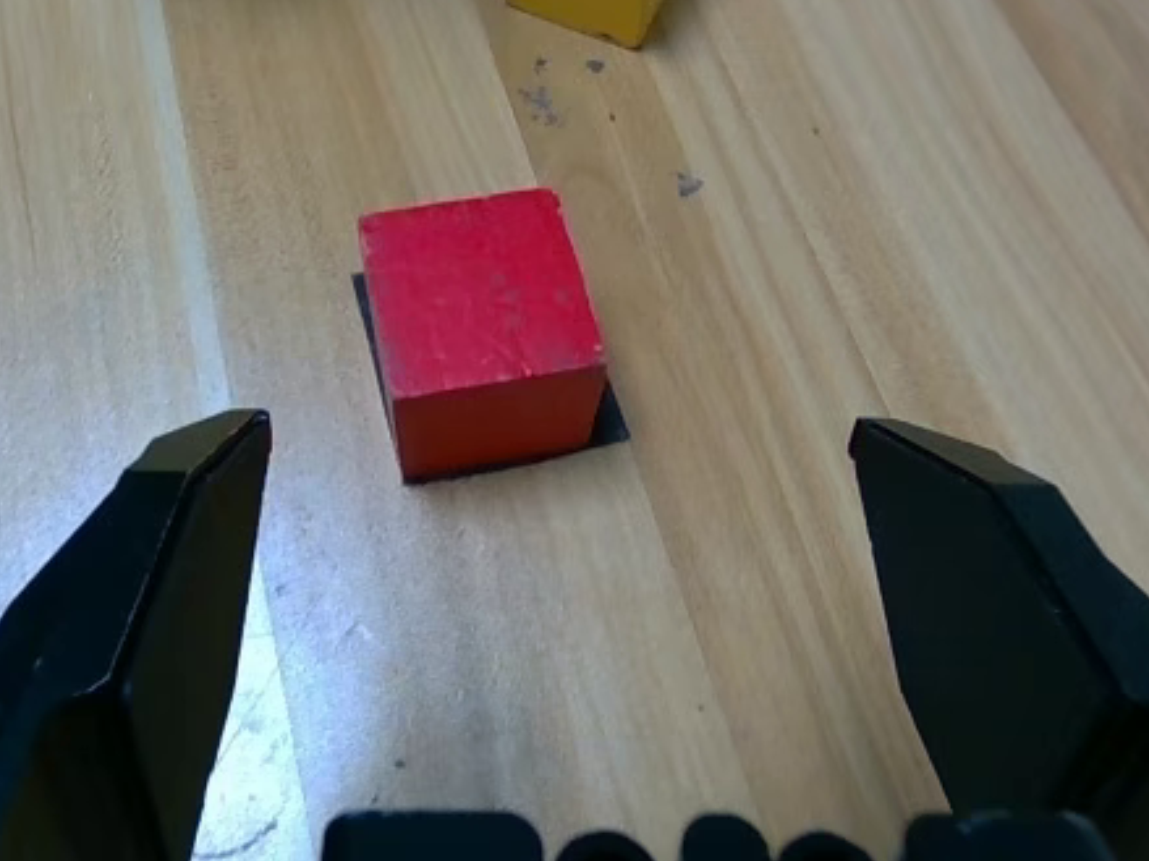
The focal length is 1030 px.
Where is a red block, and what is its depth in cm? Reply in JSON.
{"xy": [485, 333], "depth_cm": 18.4}
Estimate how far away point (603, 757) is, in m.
0.19
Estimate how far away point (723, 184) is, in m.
0.25
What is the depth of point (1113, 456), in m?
0.22
